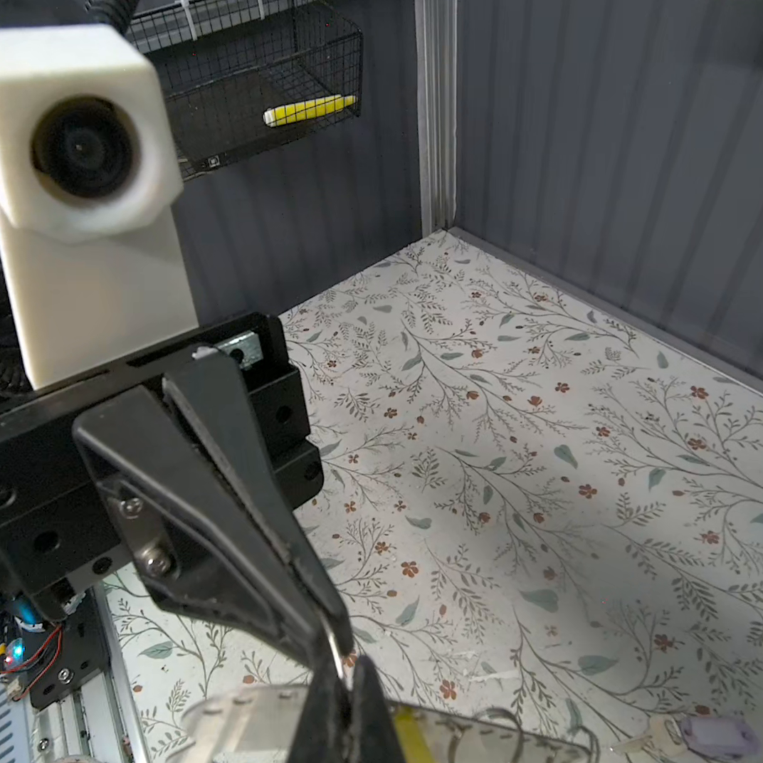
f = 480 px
| measured fingertip distance to the lilac key at (717, 738) (metres) | 0.407 |
